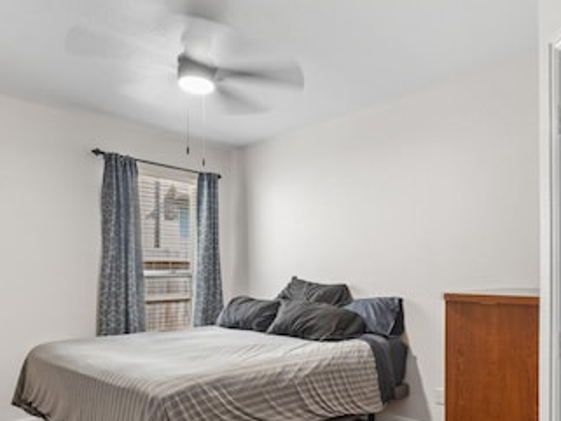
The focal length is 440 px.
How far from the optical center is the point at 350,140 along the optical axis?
410 centimetres

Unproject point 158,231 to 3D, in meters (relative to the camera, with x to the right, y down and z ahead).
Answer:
(-1.14, 0.25, 4.80)

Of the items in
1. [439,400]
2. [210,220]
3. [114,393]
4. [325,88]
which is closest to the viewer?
[114,393]

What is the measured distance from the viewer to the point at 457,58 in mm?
2941

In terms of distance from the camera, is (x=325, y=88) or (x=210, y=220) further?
(x=210, y=220)

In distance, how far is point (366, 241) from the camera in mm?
3827

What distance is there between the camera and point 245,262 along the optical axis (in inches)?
206

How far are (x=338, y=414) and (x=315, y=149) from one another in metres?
2.62

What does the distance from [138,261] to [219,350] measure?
1.80 meters

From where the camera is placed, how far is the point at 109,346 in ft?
10.6

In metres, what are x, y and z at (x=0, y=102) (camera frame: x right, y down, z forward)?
(-2.07, -0.78, 4.14)

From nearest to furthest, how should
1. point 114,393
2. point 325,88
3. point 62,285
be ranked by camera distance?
point 114,393
point 325,88
point 62,285

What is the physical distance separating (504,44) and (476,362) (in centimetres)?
209

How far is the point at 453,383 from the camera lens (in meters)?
1.67

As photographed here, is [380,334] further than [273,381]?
Yes

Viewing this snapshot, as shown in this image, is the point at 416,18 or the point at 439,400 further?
the point at 439,400

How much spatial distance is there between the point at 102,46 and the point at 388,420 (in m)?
3.23

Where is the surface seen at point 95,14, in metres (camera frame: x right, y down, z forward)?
(-0.91, -1.00, 2.77)

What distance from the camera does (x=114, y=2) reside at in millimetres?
2638

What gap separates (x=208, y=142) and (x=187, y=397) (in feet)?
11.5

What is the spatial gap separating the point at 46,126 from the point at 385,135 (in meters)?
2.81

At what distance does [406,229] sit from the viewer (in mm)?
3489

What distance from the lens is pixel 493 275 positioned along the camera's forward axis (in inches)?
112
